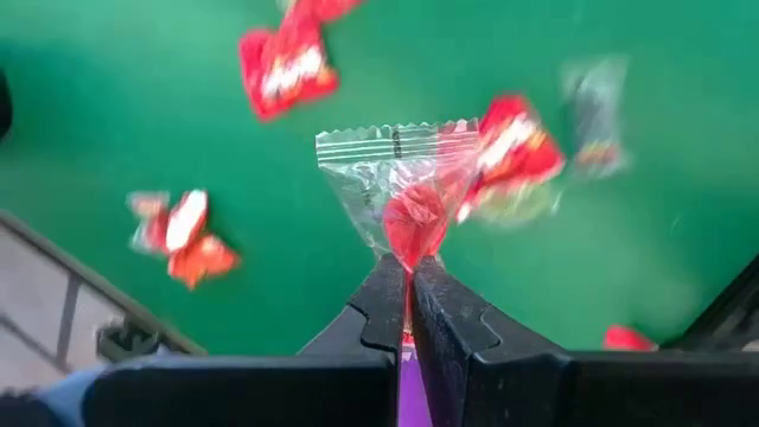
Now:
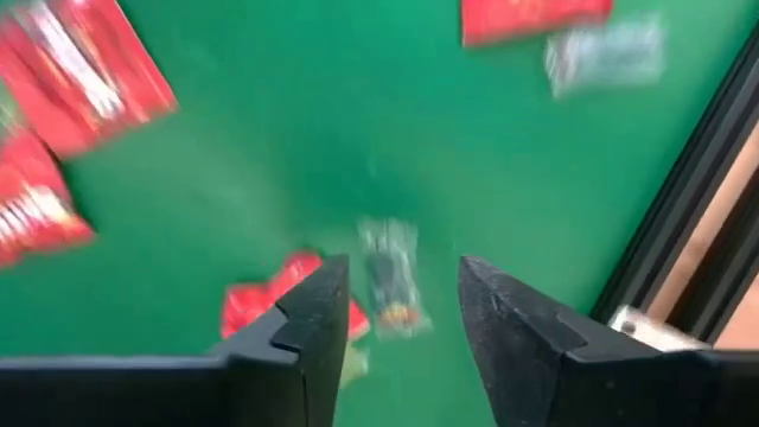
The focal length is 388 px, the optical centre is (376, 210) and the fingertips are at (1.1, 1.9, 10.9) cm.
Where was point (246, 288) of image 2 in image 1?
[454, 125]
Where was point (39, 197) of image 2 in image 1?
[306, 55]
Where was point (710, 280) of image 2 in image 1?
out of view
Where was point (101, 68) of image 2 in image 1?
out of view
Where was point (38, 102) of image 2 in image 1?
out of view
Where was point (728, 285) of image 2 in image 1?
out of view
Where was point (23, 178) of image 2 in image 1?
[296, 41]
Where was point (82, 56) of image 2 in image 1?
out of view
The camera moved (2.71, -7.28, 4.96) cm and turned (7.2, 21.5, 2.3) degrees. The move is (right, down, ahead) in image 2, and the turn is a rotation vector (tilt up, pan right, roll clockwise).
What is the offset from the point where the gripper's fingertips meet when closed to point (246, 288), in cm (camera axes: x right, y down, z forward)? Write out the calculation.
Match in image 1: (454, 125)
Lens distortion: small
Without the rotation = (454, 125) rotated by (-7.2, -21.5, -2.3) degrees = (304, 176)
Parallax in y = 176 − 288 = -112 px
Pixels from centre = 176 − 210 = -34 px
Depth = (focal length × move down − pixels from centre × move ahead) / parallax = (388 × (-7.28) − (-34) × 4.96) / (-112) = (-2824.64 − (-168.64)) / (-112) = -2656 / (-112) = 23.7 cm
Right of the camera = (x − centre x) × depth / focal length = (246 − 376) × 23.7 / 388 = -7.9 cm
Down from the camera = (y − centre y) × depth / focal length = (288 − 210) × 23.7 / 388 = 4.8 cm
Offset = (right, down, depth) − fingertips = (-7.9, 4.8, 23.7) − (1.1, 1.9, 10.9) = (-9.0, 2.9, 12.8) cm
Between the fingers? no
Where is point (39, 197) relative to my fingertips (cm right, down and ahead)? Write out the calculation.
Match in image 1: (306, 55)
Lens distortion: small
Without the rotation = (306, 55) rotated by (-7.2, -21.5, -2.3) degrees = (137, 97)
Parallax in y = 97 − 197 = -100 px
Pixels from centre = 97 − 210 = -113 px
Depth = (focal length × move down − pixels from centre × move ahead) / parallax = (388 × (-7.28) − (-113) × 4.96) / (-100) = (-2824.64 − (-560.48)) / (-100) = -2264.16 / (-100) = 22.6 cm
Right of the camera ≈ -19.9 cm
Down from the camera ≈ -0.7 cm
Offset = (right, down, depth) − fingertips = (-19.9, -0.7, 22.6) − (1.1, 1.9, 10.9) = (-21.0, -2.6, 11.7) cm
Between the fingers? no
